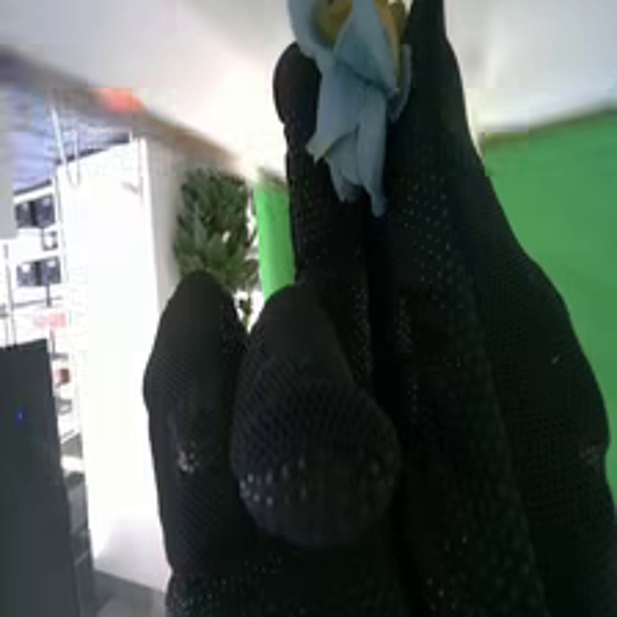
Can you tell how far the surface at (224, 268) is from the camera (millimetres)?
2416 mm
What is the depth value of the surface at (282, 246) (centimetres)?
130 cm
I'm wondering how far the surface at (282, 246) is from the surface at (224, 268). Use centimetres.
124 cm
